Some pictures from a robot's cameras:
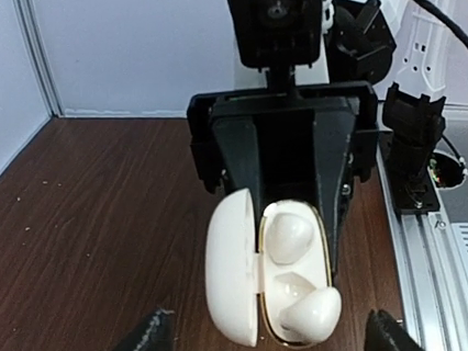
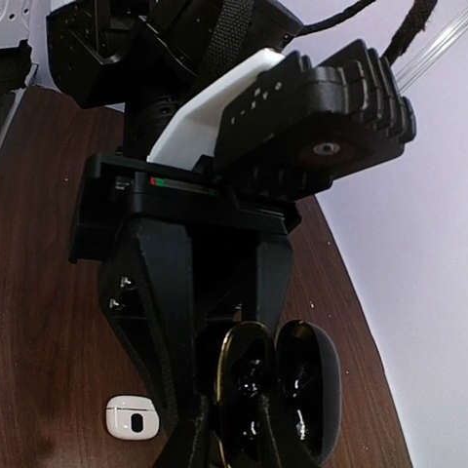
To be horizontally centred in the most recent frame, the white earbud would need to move right.
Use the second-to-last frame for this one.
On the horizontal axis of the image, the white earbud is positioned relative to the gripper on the right.
